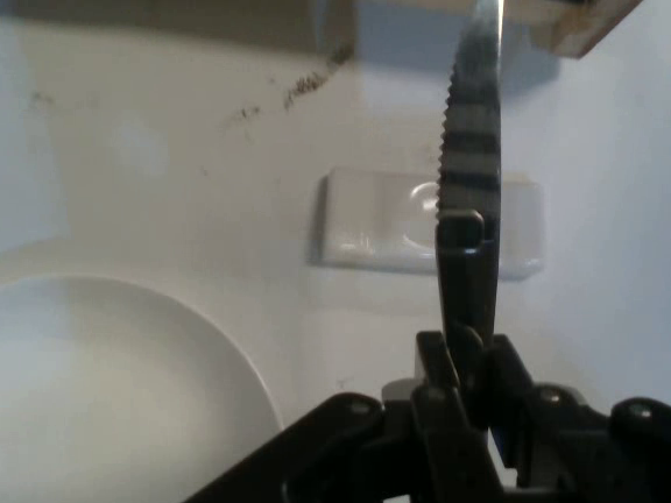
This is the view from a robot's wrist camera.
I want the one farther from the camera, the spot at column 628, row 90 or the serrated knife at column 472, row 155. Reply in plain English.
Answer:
In terms of distance to the camera, between the spot at column 628, row 90 and the serrated knife at column 472, row 155 the larger belongs to the spot at column 628, row 90.
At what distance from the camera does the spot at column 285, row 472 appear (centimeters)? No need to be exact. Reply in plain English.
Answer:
The camera sees the spot at column 285, row 472 at a depth of 11 centimeters.
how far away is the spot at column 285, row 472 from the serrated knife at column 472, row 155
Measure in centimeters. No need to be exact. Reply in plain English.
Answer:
The distance separating the serrated knife at column 472, row 155 and the spot at column 285, row 472 is roughly 9 centimeters.
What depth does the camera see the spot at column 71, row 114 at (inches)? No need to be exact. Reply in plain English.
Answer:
Relative to the camera, the spot at column 71, row 114 sits at a depth of 13 inches.
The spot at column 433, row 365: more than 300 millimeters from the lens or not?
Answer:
nope
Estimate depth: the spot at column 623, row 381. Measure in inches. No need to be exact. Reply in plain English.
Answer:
In this image, the depth of the spot at column 623, row 381 is roughly 14 inches.
